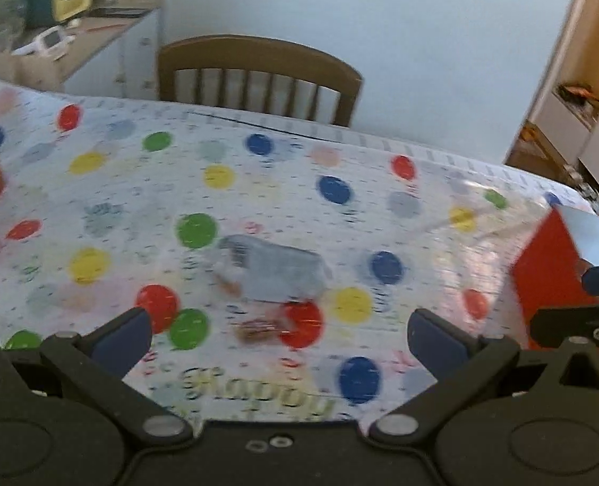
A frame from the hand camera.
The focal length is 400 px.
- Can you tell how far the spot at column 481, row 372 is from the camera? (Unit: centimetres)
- 7.8 centimetres
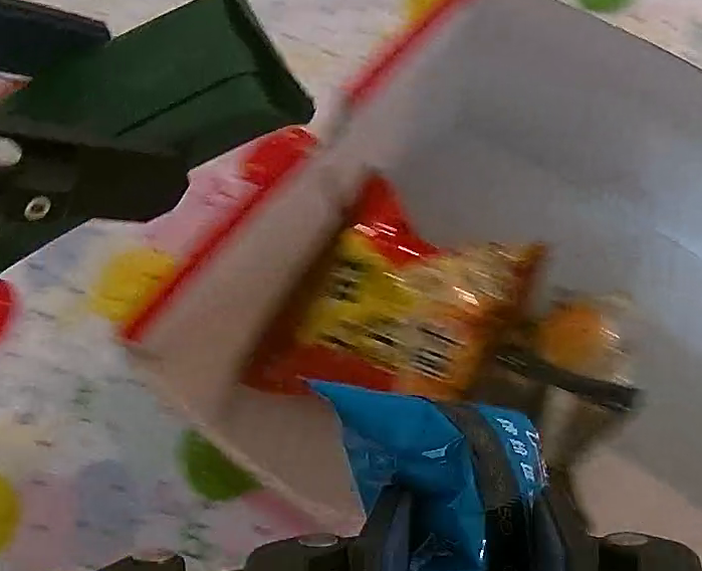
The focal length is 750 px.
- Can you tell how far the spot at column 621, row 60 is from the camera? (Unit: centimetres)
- 27.9 centimetres
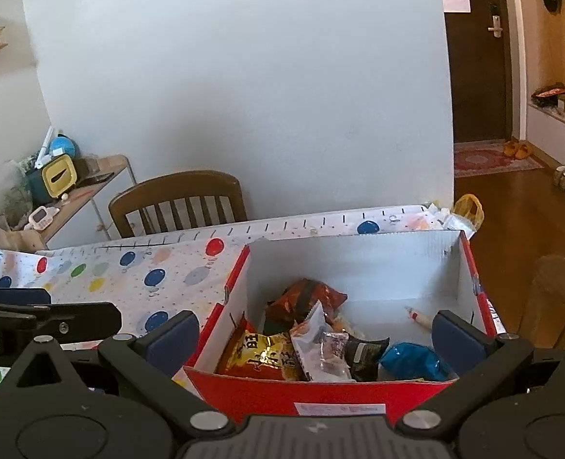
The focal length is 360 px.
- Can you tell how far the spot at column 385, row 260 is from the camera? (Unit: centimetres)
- 43.6 centimetres
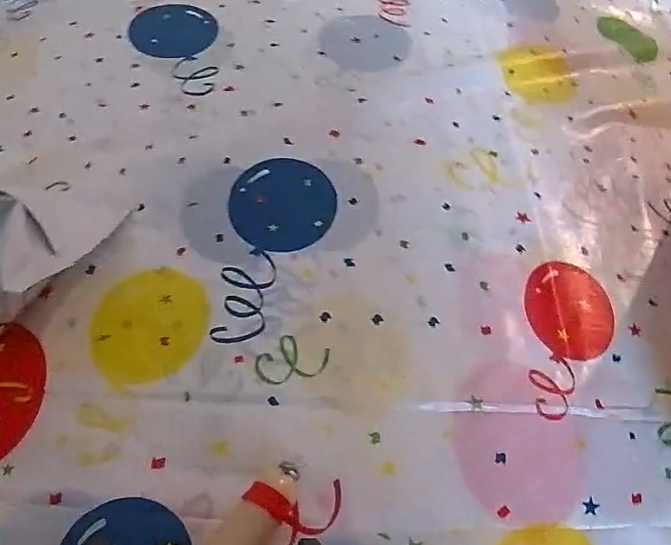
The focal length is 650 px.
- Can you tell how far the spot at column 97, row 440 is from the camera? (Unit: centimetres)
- 16.9 centimetres
